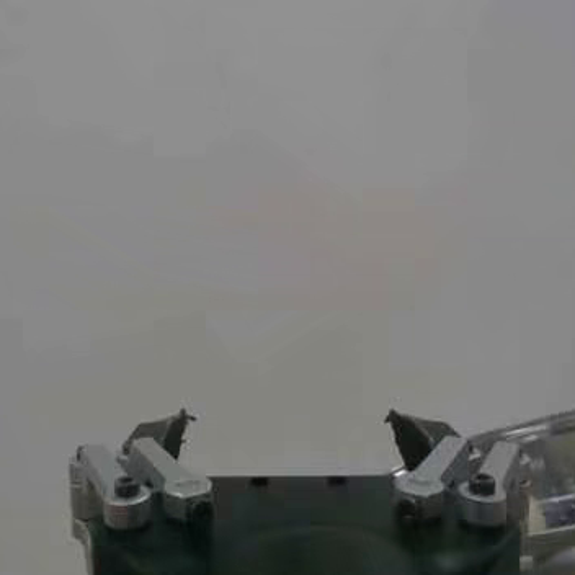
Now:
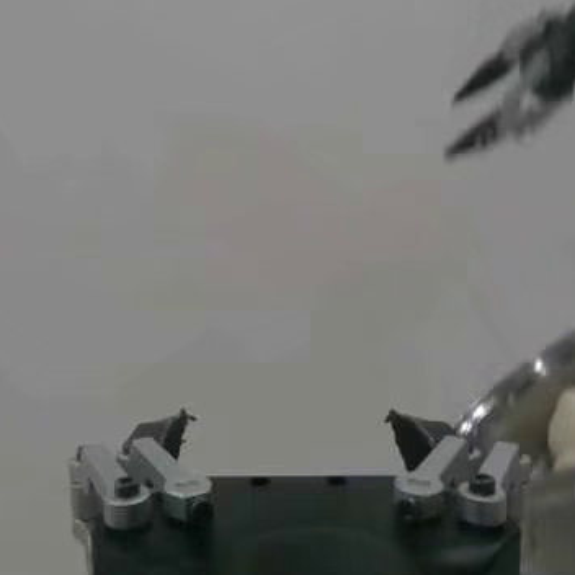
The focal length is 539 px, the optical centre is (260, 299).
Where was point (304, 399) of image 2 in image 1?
[260, 415]
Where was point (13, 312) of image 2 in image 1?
[21, 260]
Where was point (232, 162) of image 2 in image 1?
[258, 182]
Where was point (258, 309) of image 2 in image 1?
[243, 322]
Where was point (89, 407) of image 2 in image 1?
[63, 365]
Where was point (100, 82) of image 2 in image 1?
[160, 75]
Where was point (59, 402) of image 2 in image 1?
[38, 353]
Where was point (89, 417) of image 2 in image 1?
[61, 374]
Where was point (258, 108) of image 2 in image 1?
[296, 140]
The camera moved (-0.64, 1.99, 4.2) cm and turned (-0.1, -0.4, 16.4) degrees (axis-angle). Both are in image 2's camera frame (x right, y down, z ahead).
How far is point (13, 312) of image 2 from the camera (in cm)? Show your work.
Same point in image 1: (21, 260)
Lens distortion: small
Without the rotation = (21, 260) rotated by (0.1, 0.4, -16.4) degrees = (24, 328)
Shift in y = 328 - 312 = 16 px
Pixels from centre = 328 - 299 = 29 px
Depth = (focal length × move down - pixels from centre × move ahead) / shift = (539 × 1.99 - 29 × 4.2) / 16 = (1072.61 - 121.8) / 16 = 950.81 / 16 = 59.4 cm
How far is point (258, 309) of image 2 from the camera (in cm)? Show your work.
Same point in image 1: (243, 322)
Lens distortion: small
Without the rotation = (243, 322) rotated by (0.1, 0.4, -16.4) degrees = (254, 324)
Shift in y = 324 - 309 = 15 px
Pixels from centre = 324 - 299 = 25 px
Depth = (focal length × move down - pixels from centre × move ahead) / shift = (539 × 1.99 - 25 × 4.2) / 15 = (1072.61 - 105) / 15 = 967.61 / 15 = 64.5 cm
